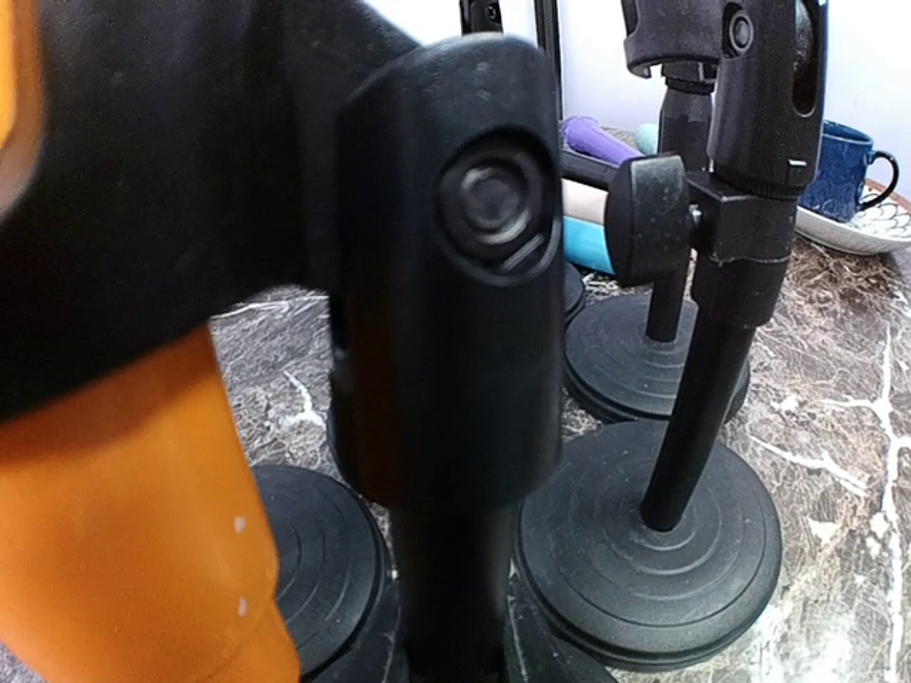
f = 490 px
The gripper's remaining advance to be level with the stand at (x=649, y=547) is 2 in.
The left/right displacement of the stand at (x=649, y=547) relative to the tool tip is 3 in right.
